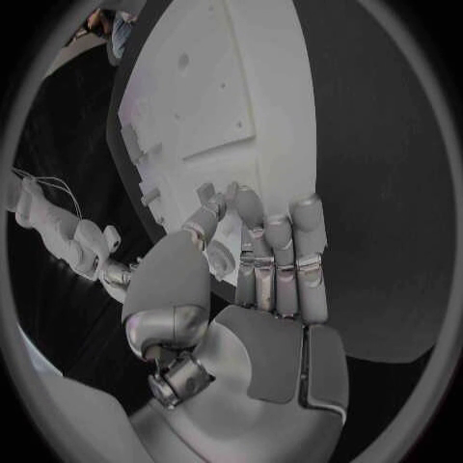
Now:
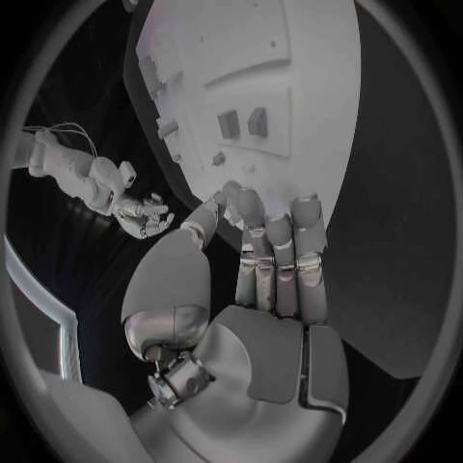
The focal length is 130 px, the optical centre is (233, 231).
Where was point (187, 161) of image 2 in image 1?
[170, 223]
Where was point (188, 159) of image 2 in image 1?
[171, 221]
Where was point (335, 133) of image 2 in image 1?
[297, 189]
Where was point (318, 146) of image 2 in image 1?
[285, 203]
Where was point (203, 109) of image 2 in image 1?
[182, 180]
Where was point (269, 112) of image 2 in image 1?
[240, 183]
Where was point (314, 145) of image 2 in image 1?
[281, 203]
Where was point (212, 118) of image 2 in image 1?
[191, 188]
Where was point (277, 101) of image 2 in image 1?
[245, 173]
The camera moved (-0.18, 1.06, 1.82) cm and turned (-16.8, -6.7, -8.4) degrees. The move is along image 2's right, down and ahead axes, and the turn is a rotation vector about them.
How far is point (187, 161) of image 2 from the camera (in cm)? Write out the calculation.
Same point in image 1: (170, 223)
Lens distortion: too large to triangulate
Estimated depth ≈ 26.8 cm
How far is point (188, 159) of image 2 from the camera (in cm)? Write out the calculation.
Same point in image 1: (171, 221)
Lens distortion: too large to triangulate
Estimated depth ≈ 25.9 cm
